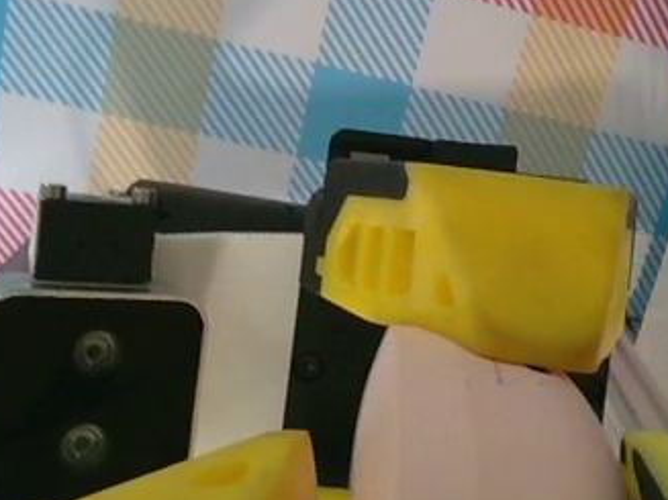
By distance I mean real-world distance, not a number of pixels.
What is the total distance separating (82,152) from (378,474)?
27.90 inches

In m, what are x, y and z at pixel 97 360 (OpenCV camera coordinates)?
(-0.044, 0.020, 0.163)

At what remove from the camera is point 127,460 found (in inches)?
6.57

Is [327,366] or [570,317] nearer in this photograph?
[570,317]

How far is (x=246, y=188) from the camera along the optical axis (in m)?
0.75

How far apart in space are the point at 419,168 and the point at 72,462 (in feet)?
0.30

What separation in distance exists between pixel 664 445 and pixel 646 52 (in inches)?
26.93

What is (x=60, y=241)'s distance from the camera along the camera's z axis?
16.9 cm

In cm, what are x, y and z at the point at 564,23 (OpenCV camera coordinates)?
(20.6, -20.2, 68.3)

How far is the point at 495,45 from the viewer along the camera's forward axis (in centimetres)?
69.3

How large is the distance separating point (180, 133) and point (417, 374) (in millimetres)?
674

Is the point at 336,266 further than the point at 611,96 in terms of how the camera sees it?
No

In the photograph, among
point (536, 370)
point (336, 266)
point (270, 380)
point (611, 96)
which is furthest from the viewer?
point (611, 96)

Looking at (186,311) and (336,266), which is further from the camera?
(186,311)

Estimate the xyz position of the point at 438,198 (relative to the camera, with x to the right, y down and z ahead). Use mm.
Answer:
(14, -7, 106)

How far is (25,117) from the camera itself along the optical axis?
73.9cm

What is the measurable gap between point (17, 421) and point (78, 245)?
0.114ft

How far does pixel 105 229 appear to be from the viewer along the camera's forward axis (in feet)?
0.56

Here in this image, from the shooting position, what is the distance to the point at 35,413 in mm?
159

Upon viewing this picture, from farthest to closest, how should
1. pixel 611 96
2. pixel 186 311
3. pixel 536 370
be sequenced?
1. pixel 611 96
2. pixel 186 311
3. pixel 536 370

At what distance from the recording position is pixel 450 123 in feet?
2.36

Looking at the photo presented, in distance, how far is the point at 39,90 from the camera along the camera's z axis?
0.73 metres
